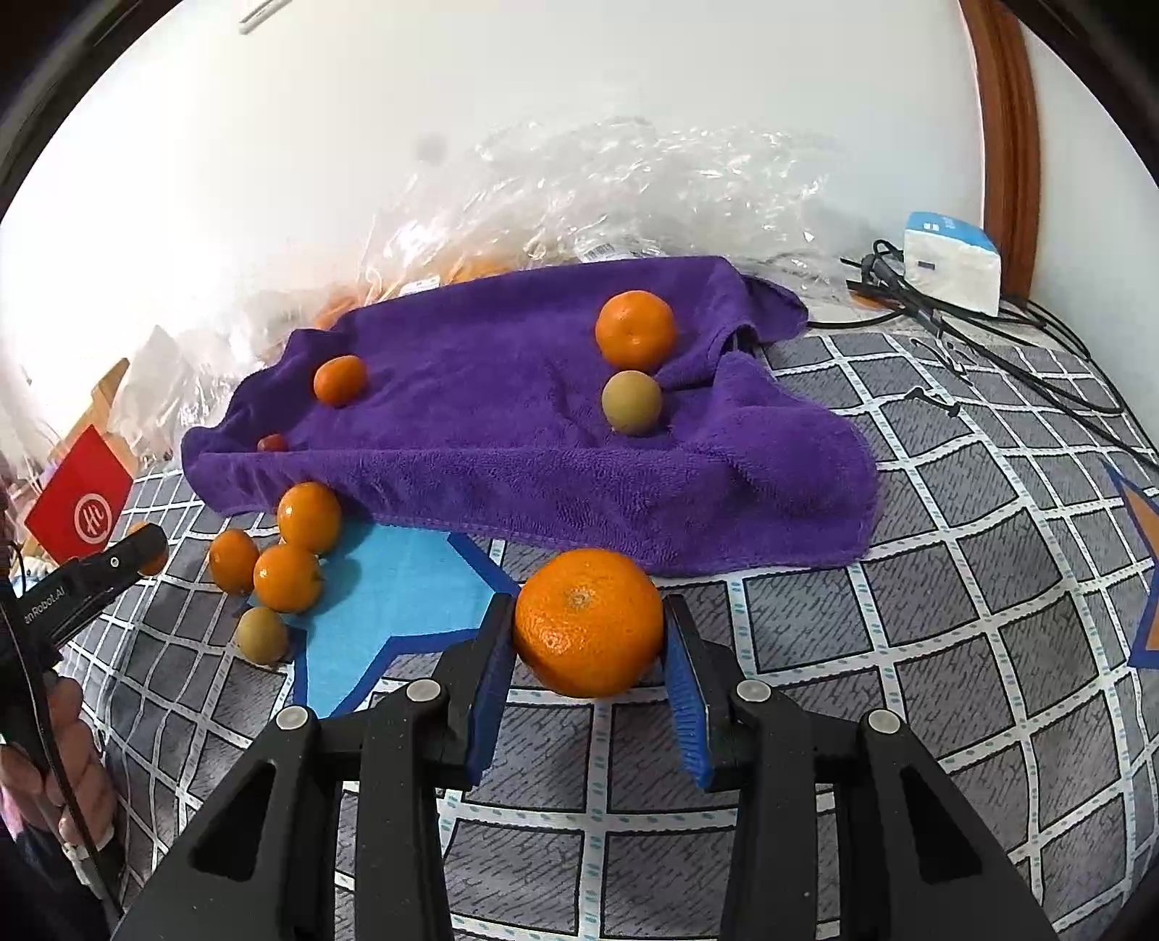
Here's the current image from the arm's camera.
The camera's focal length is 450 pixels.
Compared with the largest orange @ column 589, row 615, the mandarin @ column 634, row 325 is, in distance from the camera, farther.
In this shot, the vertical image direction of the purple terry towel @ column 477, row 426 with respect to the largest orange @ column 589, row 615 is up.
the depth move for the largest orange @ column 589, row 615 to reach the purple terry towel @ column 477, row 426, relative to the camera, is farther
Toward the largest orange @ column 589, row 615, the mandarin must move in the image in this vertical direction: down.
